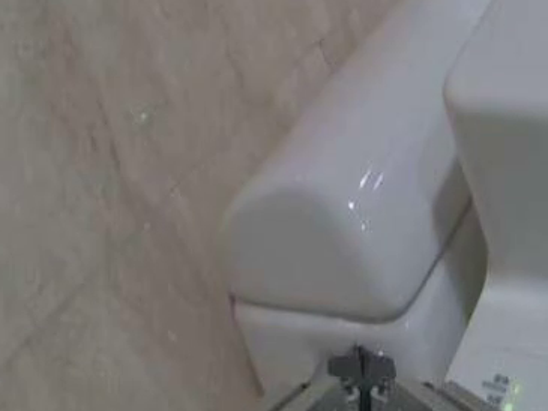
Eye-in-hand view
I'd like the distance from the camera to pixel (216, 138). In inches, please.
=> Around 17.6 in.
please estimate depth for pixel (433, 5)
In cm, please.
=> 39.1 cm or so.
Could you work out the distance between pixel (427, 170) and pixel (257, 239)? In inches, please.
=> Roughly 4.6 in.
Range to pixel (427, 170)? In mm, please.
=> It's roughly 282 mm from the lens.
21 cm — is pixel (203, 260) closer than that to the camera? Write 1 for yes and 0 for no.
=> 0
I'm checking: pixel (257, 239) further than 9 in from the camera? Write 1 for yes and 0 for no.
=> 1
